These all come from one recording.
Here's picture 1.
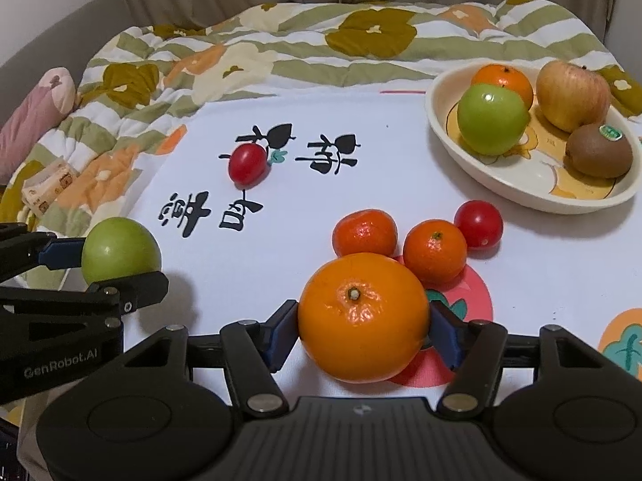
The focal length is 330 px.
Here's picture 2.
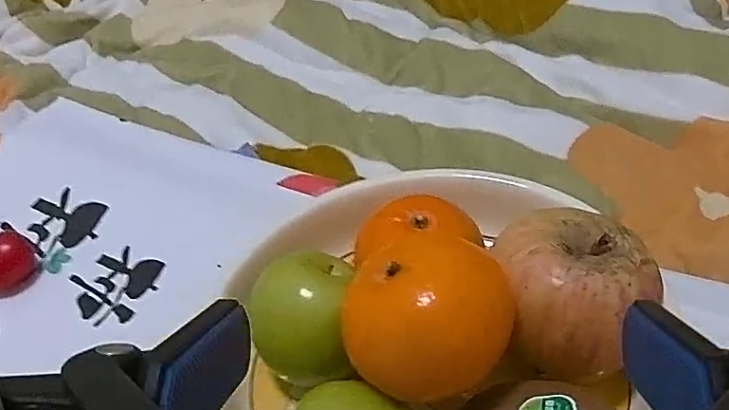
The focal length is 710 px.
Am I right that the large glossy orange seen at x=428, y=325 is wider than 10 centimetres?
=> no
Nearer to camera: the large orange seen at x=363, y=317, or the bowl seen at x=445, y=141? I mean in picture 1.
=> The large orange, I think.
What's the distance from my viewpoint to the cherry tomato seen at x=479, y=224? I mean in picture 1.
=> It's about 18.7 centimetres away.
